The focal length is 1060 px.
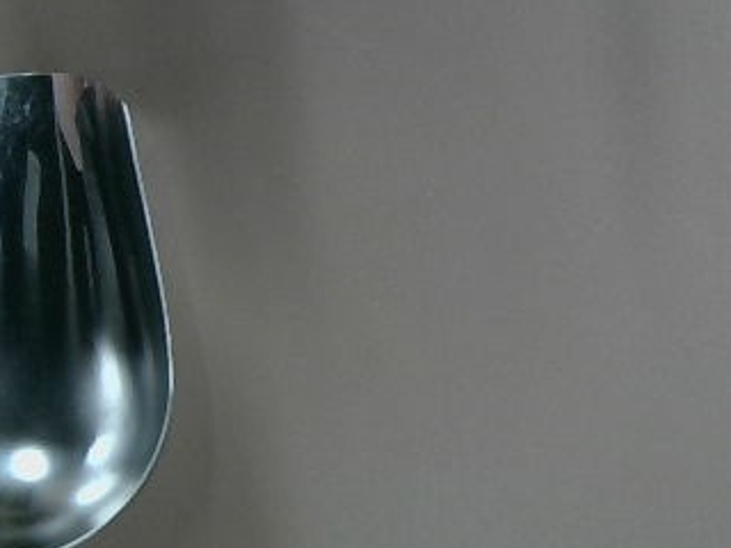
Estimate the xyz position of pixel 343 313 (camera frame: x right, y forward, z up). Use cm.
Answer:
(-0.7, 35.3, -1.3)

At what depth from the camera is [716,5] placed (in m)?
0.339

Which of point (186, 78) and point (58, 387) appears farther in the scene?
point (186, 78)

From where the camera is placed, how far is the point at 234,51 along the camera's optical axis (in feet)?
1.150

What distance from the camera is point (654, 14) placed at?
0.341 meters

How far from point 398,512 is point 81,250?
133 millimetres

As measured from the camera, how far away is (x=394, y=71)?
0.348 meters

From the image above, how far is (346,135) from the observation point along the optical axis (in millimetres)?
350

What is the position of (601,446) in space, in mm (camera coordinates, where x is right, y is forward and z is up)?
(79, 350, -58)

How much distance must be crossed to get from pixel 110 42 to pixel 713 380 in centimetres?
22.8

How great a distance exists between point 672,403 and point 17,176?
22.2cm

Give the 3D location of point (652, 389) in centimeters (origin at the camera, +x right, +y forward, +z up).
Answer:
(9.6, 34.8, -3.9)

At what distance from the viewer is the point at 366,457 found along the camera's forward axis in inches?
13.99

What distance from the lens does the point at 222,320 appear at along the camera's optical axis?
14.01 inches

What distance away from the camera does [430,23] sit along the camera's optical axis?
34.6cm

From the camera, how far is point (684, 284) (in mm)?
345

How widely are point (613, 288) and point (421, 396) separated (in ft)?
0.241

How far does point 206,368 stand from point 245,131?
3.13 inches

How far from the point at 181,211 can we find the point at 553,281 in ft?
0.410

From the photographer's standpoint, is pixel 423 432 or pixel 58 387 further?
pixel 423 432

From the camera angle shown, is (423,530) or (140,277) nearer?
(140,277)
